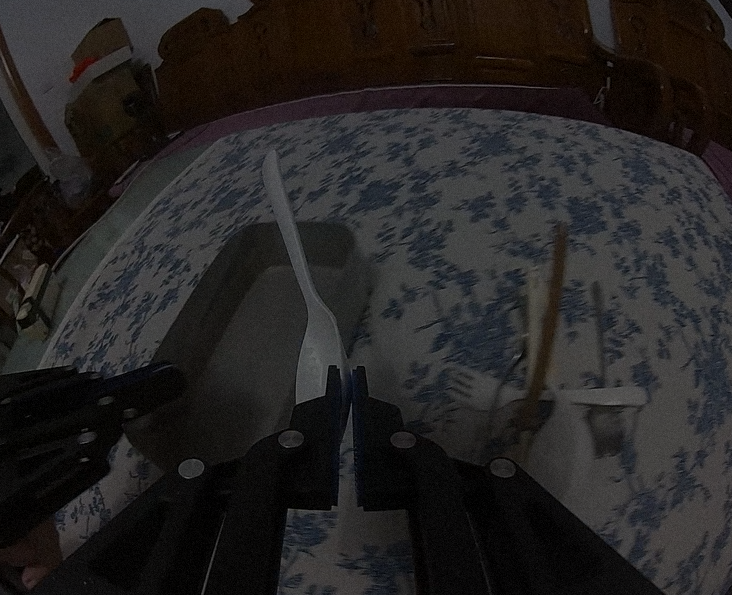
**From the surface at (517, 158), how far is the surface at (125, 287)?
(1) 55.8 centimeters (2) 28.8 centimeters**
(1) 55.8 centimeters

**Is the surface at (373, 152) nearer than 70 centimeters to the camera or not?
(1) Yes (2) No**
(1) Yes

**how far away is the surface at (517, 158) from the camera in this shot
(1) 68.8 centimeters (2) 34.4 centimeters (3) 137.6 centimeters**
(2) 34.4 centimeters

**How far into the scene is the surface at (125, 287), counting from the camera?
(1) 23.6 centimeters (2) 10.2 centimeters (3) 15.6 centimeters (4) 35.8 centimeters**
(4) 35.8 centimeters

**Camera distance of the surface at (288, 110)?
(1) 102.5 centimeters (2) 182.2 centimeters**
(1) 102.5 centimeters

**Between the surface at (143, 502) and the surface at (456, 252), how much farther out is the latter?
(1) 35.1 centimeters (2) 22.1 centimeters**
(2) 22.1 centimeters

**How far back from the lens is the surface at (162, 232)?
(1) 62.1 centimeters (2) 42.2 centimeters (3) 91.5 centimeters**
(2) 42.2 centimeters

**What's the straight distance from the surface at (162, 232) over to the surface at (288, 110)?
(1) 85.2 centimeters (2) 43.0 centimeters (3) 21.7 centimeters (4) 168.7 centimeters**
(1) 85.2 centimeters

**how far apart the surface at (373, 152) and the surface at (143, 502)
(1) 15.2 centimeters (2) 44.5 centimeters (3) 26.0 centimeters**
(2) 44.5 centimeters

